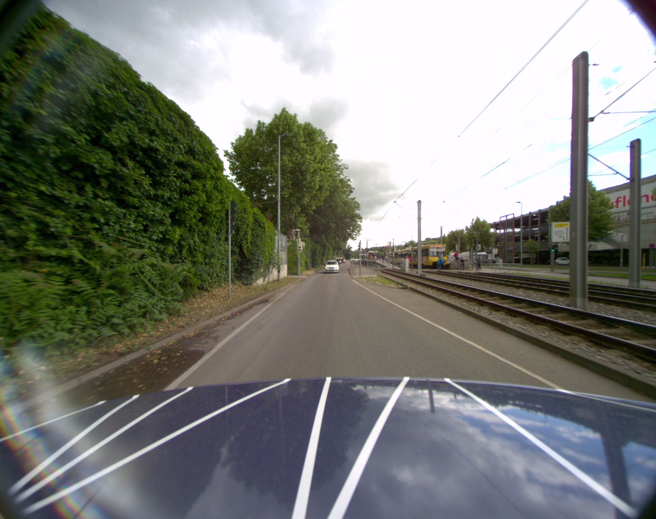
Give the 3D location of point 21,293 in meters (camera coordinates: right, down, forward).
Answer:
(-3.61, 0.37, 2.70)

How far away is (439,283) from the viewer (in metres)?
14.1

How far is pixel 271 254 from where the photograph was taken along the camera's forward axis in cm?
1436

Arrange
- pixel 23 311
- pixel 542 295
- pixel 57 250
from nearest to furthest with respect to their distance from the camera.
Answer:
1. pixel 23 311
2. pixel 57 250
3. pixel 542 295

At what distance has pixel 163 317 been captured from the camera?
16.4 feet

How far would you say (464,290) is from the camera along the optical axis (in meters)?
11.2

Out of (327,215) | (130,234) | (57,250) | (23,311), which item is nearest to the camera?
(23,311)

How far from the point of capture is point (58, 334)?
3274 millimetres

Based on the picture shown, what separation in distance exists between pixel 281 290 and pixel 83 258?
8.71 metres

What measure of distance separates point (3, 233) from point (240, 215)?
7.21m

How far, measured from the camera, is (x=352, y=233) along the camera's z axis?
38.0m

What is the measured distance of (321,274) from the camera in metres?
25.9

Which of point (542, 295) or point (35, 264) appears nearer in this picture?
point (35, 264)

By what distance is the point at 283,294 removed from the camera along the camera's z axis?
37.7 feet

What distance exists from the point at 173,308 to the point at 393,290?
917cm

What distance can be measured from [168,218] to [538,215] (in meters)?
61.6

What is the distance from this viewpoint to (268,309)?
8.09 m

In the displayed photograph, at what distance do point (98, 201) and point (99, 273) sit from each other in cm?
122

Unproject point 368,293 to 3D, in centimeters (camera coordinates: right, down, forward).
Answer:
(184, 147, 1085)

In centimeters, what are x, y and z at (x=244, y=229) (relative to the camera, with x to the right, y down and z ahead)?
(-376, -141, 1016)

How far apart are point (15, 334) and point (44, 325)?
320 millimetres

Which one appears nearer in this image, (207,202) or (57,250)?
(57,250)

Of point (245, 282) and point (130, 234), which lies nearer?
point (130, 234)
